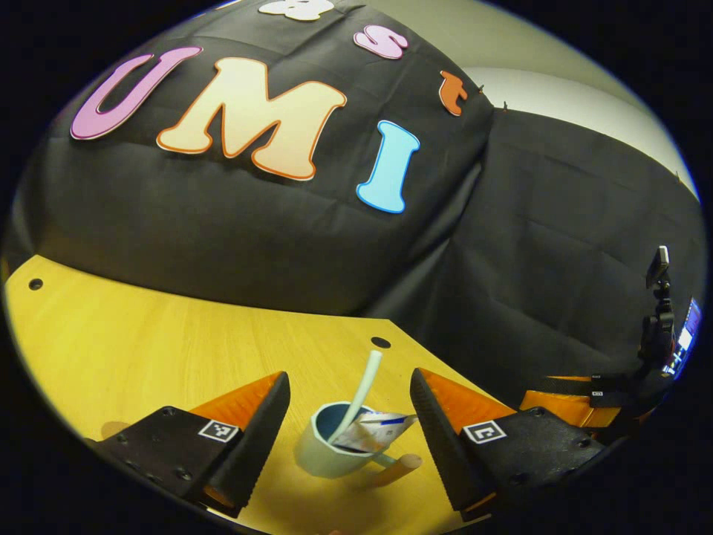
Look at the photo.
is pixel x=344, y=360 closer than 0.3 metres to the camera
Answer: no
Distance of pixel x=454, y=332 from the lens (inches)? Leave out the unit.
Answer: 31.3
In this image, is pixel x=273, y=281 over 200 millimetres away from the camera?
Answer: yes
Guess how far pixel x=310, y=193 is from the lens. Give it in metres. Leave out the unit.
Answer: 0.501
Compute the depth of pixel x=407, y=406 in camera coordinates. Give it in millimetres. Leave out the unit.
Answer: 332
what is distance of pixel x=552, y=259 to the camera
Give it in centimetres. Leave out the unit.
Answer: 57.9
